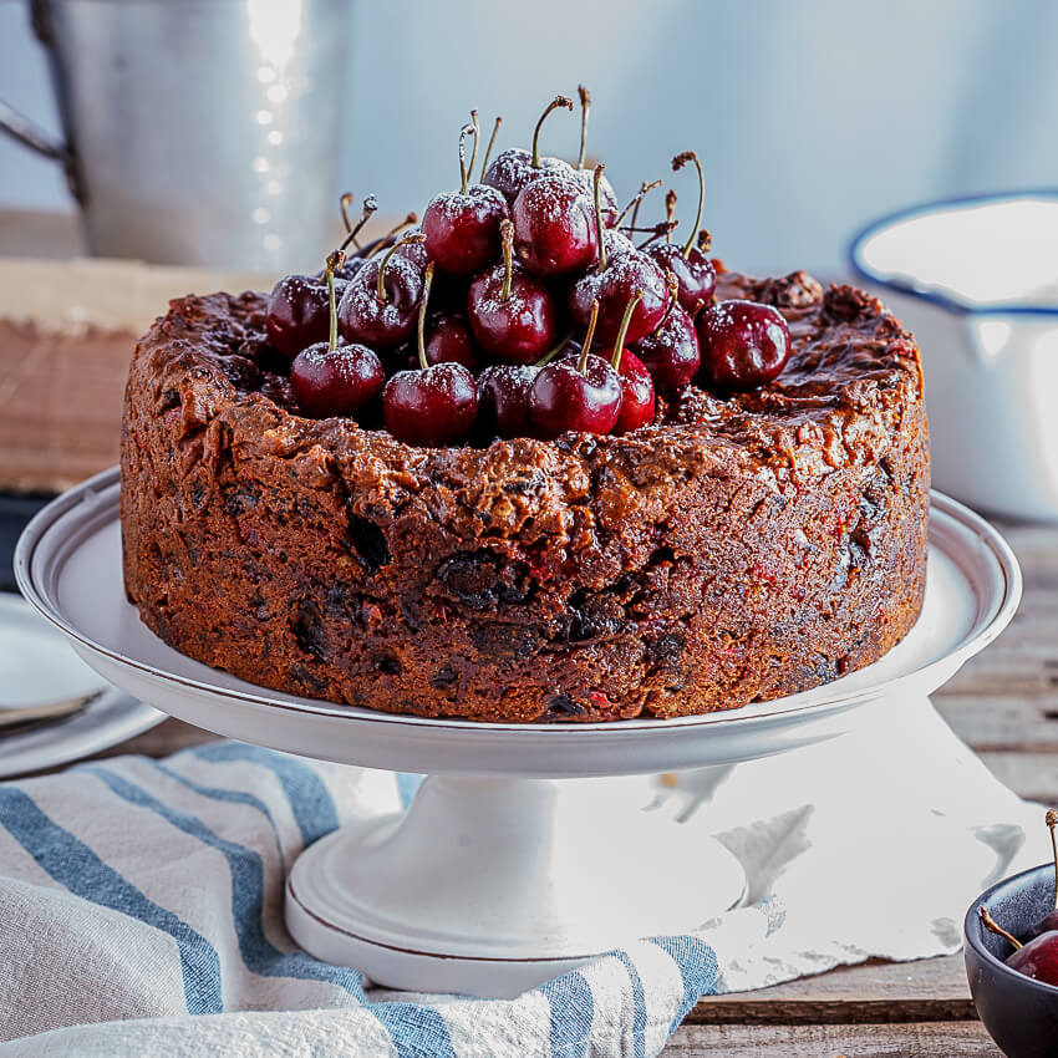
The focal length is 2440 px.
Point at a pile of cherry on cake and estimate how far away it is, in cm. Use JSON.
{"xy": [520, 311], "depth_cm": 66.3}
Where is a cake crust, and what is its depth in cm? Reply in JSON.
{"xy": [532, 528], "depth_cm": 64.7}
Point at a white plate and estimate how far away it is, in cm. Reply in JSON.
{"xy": [456, 746], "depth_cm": 64.8}
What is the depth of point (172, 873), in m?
0.76
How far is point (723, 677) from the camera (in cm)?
67.8
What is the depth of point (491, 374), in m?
0.67
